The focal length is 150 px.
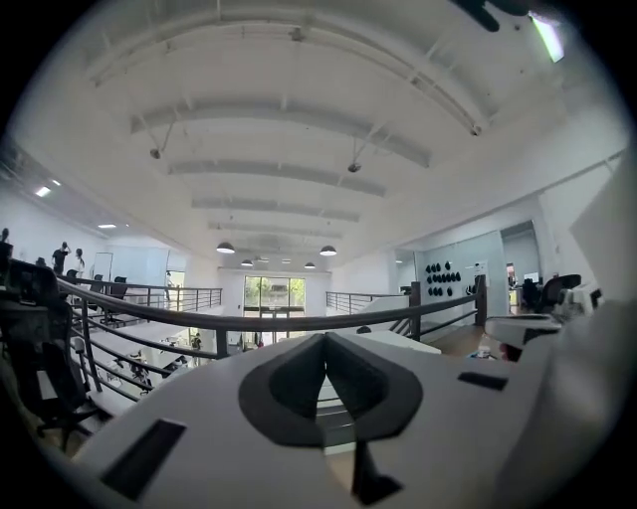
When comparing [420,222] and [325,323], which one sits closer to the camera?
[325,323]

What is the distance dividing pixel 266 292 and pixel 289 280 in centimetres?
114.8

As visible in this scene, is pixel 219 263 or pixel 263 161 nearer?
pixel 263 161

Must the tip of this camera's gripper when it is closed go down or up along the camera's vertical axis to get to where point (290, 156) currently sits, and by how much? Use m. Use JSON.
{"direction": "up", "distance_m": 2.072}

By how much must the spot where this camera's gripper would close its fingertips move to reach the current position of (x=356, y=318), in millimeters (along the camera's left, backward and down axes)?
(-218, -779, 337)

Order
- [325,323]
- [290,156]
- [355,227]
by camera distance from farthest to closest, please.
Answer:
[355,227]
[290,156]
[325,323]

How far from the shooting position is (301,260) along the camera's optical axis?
682.4cm

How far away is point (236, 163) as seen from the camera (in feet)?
8.870

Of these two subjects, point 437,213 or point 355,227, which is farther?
point 355,227

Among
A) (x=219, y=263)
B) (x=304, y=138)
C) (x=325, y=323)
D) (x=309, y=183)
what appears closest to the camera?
(x=325, y=323)

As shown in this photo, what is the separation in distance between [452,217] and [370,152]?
1.899 metres

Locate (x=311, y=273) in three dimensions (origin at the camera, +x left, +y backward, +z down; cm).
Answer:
(44.9, -688.7, 80.3)

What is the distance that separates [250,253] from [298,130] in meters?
5.483

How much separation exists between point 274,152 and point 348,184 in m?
1.834

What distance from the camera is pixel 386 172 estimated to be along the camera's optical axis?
2958 mm

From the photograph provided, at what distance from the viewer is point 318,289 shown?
6.784 m

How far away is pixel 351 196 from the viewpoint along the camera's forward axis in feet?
12.613

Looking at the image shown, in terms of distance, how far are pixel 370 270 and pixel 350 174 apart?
9.525 ft

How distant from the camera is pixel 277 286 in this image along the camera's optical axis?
646.7 centimetres

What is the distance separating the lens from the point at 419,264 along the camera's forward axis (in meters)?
4.230

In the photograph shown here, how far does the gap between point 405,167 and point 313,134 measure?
204.5 centimetres

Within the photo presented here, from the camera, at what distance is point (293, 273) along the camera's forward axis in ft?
22.037

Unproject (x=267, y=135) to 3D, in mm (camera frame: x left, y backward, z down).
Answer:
(938, -2131, -2128)

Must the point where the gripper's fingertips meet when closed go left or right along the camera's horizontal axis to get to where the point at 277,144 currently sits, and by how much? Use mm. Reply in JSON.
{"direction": "left", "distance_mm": 815}

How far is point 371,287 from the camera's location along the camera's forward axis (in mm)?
4487

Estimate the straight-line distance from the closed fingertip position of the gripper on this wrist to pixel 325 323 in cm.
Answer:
80.4

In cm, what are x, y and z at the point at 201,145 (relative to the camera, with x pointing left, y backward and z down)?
(228.6, -202.9, -213.8)
